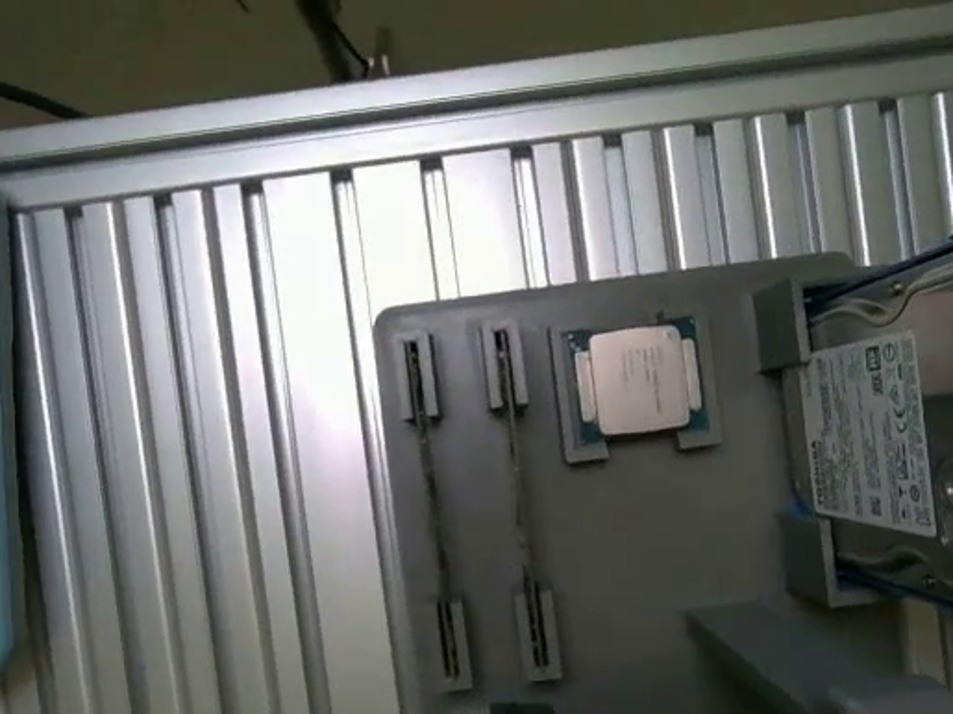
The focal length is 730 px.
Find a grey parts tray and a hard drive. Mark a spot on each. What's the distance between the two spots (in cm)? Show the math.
Grey parts tray: pixel (652, 528), depth ≈ 31.0 cm
Hard drive: pixel (922, 398), depth ≈ 21.0 cm
Difference in the image plane ≈ 7.2 cm
Depth difference = 31.0 - 21.0 = 10.0 cm
Total distance = √(difference in the image plane² + depth difference²) = √(7.2² + 10.0²) = 12.3 cm
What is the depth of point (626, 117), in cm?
31.7
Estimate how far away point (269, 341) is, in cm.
32.2
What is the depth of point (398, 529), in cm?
31.4
